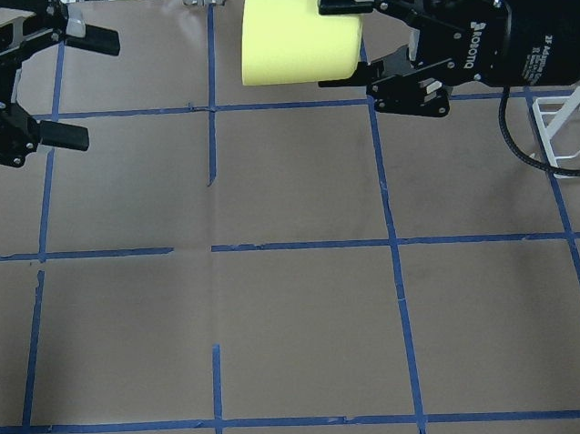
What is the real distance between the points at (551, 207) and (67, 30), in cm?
74.1
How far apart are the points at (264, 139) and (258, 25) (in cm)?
50.0
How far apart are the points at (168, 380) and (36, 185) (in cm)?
35.9
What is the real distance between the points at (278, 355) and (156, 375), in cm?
15.8
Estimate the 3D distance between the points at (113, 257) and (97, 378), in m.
0.171
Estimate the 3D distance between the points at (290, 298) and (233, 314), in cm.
8.0
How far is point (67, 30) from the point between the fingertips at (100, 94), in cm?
6.3
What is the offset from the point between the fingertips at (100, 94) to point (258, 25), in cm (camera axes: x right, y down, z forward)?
11.5, -4.5, -1.8
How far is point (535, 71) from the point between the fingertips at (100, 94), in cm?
30.7
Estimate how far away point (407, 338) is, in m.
0.820
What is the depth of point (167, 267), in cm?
87.4
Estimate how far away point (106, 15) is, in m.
1.078
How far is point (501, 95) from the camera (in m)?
0.960
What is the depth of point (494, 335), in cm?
81.3
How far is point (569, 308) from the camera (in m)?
0.823
